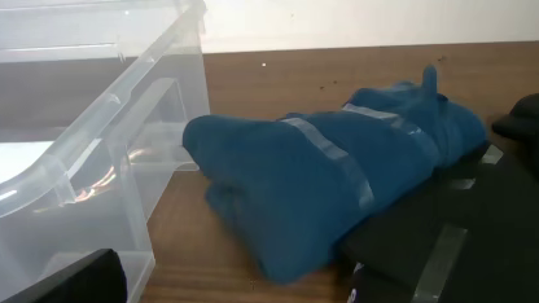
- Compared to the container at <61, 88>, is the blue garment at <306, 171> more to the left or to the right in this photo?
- right
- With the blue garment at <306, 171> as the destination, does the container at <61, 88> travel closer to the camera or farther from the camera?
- closer
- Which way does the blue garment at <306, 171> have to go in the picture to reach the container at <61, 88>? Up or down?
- up
